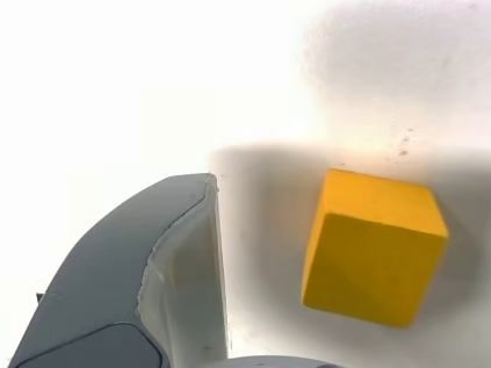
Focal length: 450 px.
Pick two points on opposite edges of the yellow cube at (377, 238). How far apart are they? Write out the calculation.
Actual size ≈ 5.4 cm
Edge pixels: (359, 318), (392, 180)
Apparent size = √((392 − 359)² + (318 − 180)²) = 142 px
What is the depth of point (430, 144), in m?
0.169
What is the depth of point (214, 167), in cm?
19.4
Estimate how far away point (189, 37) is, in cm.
17.1
